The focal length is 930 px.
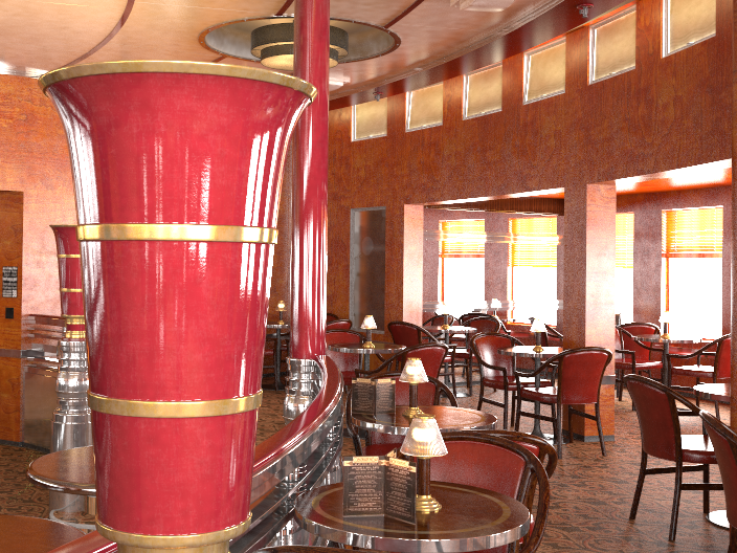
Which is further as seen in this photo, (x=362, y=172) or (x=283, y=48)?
(x=362, y=172)

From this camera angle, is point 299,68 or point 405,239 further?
point 405,239

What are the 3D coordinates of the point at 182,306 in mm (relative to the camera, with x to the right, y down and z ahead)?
(-237, 38, 1174)

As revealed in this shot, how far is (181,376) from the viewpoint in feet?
3.88

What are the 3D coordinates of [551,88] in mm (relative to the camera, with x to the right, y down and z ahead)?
(1565, -1617, 8075)

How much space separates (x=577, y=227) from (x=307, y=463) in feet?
16.8

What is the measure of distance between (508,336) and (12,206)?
15.9 ft

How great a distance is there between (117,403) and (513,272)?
10.4 m

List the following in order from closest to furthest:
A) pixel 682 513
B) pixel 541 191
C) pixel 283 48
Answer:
pixel 682 513, pixel 283 48, pixel 541 191

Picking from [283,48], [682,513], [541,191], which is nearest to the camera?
[682,513]

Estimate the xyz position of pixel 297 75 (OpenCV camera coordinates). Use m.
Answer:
(-0.40, -1.13, 5.21)

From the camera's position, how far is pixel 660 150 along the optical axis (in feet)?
21.6

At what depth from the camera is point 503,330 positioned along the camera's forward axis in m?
11.3

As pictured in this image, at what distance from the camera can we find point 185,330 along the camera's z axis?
118 cm

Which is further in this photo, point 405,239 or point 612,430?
point 405,239

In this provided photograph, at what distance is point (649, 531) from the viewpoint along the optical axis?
504cm

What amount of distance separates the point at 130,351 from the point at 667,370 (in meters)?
8.77

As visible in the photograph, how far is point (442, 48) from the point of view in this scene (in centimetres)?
780

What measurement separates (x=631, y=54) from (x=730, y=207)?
3489 mm

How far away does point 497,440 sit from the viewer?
315cm

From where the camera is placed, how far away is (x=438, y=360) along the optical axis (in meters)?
7.06

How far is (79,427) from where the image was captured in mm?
6029

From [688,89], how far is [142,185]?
5724 mm
